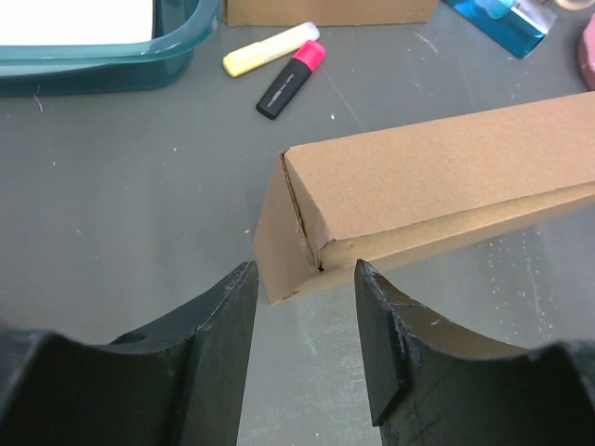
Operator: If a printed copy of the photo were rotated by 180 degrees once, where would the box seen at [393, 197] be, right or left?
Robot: left
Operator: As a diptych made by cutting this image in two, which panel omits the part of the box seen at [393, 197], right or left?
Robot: left
